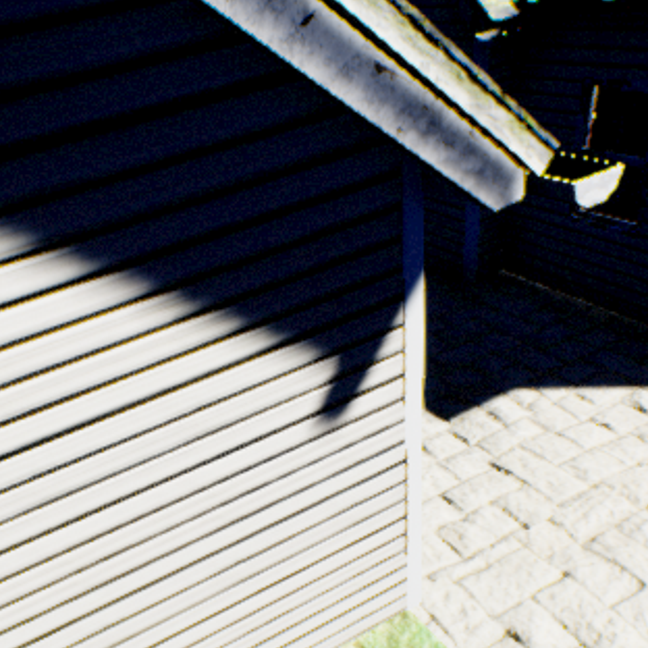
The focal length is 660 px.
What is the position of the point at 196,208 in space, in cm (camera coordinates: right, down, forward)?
(-57, -47, 299)

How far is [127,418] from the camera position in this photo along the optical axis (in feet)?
10.3

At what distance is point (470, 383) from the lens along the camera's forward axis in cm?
786

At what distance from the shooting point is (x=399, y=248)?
12.2ft

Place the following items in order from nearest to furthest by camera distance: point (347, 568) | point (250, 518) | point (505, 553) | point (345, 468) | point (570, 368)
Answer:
point (250, 518) → point (345, 468) → point (347, 568) → point (505, 553) → point (570, 368)

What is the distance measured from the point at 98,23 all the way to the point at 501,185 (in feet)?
5.84

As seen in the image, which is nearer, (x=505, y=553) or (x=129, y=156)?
(x=129, y=156)

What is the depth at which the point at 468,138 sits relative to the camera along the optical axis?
3.02 m

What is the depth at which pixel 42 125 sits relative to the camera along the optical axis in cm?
255

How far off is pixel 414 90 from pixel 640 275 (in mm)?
6655

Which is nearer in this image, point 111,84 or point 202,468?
point 111,84

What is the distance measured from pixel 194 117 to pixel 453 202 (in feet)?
24.6

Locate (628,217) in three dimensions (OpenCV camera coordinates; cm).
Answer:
(359, -115, 894)

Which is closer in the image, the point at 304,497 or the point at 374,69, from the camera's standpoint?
the point at 374,69

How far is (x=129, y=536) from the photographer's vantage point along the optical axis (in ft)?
11.0

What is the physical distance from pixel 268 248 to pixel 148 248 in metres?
0.60

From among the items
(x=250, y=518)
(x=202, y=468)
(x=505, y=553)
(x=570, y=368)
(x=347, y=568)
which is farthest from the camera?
(x=570, y=368)

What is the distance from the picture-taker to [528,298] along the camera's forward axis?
9.57 metres

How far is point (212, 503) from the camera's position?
3.60m

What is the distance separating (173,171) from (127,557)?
2.01 m

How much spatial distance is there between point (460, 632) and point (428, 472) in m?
1.89

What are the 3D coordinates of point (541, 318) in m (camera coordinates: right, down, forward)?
(2.70, 0.04, 9.03)

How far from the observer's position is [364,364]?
3.87m
